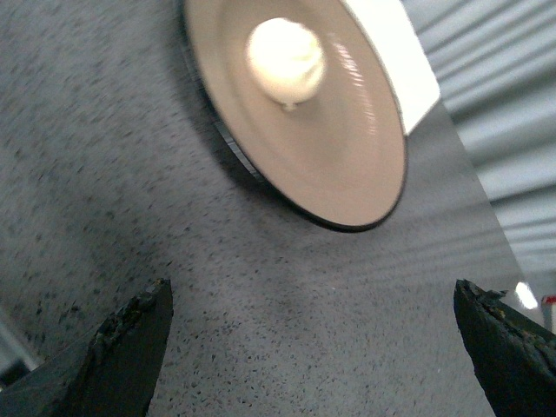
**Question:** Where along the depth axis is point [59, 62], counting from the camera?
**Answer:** about 17.2 centimeters

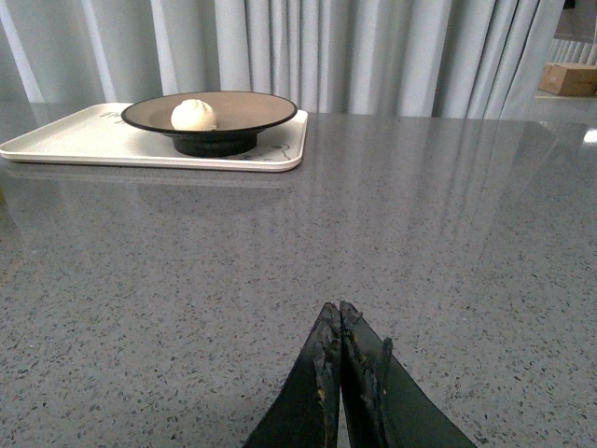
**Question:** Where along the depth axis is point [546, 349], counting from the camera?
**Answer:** about 21.4 centimeters

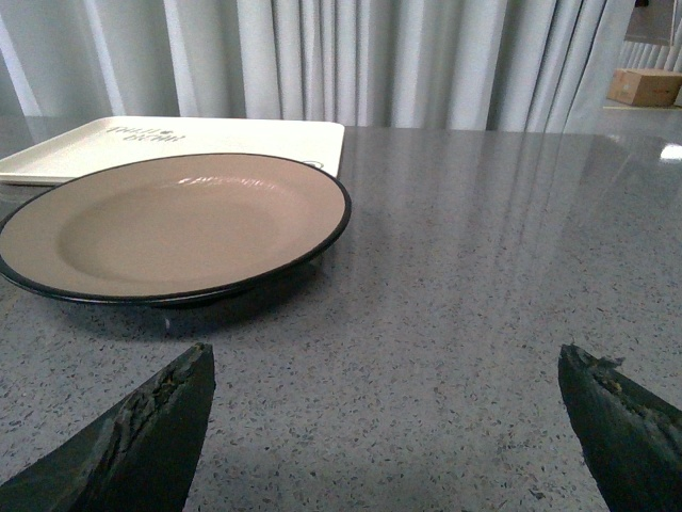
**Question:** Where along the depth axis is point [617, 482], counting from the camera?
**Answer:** about 8.1 centimeters

